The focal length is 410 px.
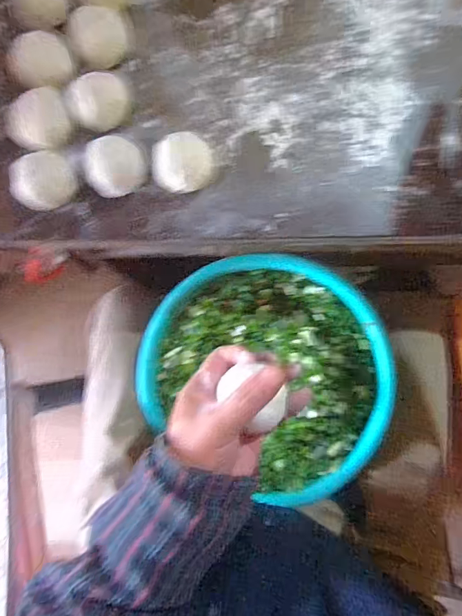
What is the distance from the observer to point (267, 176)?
0.377 m

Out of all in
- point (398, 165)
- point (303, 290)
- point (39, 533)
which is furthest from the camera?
point (39, 533)

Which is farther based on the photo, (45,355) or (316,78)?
(45,355)

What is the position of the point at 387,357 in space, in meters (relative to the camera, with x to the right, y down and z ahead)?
(0.176, 0.056, 0.456)

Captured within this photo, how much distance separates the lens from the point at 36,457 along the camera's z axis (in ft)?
2.446

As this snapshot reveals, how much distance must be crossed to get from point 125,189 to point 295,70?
7.89 inches

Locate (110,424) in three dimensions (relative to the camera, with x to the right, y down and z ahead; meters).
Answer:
(-0.142, 0.137, 0.481)

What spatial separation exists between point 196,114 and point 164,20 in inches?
3.94

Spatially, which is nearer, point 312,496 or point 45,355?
point 312,496

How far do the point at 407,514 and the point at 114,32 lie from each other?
0.563m

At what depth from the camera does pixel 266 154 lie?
38.0 centimetres

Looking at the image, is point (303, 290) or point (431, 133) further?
point (303, 290)

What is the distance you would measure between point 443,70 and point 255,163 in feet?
0.660

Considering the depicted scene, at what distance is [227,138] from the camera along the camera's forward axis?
15.02 inches

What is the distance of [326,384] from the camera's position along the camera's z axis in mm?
450

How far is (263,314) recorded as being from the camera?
0.495 meters

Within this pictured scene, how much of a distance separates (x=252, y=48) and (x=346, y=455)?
43.6 centimetres

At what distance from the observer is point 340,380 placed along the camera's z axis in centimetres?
45.8

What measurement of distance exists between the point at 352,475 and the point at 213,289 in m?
0.263

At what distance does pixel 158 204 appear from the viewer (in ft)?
1.232

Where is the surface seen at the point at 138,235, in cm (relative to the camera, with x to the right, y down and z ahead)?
(-8.9, -7.0, 39.3)

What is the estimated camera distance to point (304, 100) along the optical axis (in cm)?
38.5

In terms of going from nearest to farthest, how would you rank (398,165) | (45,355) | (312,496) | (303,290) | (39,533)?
(398,165), (312,496), (303,290), (39,533), (45,355)
